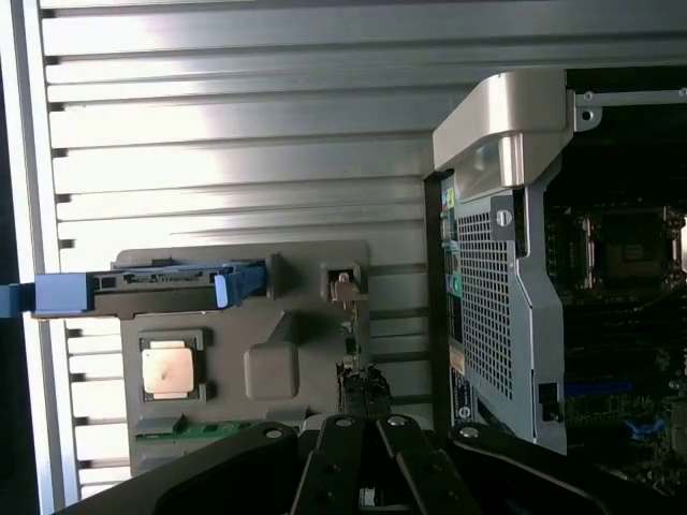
**Question:** Say the depth of the surface at (414,225).
**Answer:** About 37.8 centimetres

**Question:** From the viewpoint of this shot, is the surface at (164,322) under 75 centimetres away?
**Answer:** Yes

**Question:** Depth reading at the surface at (239,129)?
**Answer:** About 37.1 centimetres

**Question:** closest to cam between the surface at (563,441) and the surface at (443,148)?
**Answer:** The surface at (563,441)

